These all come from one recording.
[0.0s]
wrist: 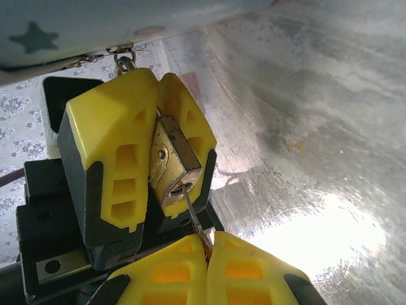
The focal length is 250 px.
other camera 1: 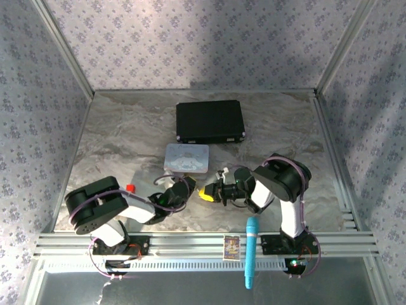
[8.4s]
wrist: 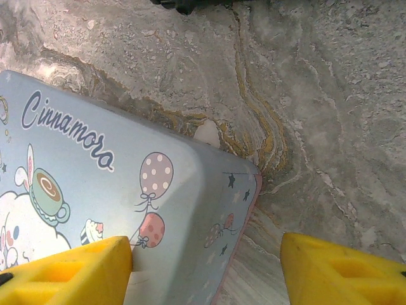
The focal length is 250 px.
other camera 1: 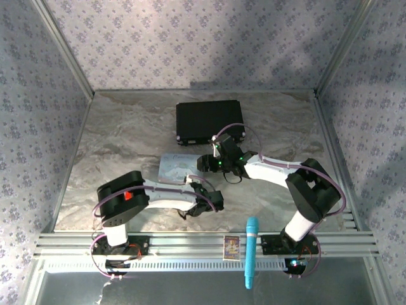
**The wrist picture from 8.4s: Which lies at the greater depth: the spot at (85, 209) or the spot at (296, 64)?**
spot at (296, 64)

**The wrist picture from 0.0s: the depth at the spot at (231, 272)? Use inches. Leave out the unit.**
2.8

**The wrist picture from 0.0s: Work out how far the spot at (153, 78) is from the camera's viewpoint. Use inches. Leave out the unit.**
3.6

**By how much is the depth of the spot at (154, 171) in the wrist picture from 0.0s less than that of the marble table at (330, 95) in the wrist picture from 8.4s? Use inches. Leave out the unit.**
1.3

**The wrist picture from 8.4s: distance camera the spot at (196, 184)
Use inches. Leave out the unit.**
3.3

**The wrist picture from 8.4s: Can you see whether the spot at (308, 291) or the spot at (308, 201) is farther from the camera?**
spot at (308, 201)

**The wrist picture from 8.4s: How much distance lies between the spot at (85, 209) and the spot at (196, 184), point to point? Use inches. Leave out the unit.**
2.1

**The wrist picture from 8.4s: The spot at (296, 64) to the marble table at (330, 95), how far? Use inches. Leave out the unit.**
1.1

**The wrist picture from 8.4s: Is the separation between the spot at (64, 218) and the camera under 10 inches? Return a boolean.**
true

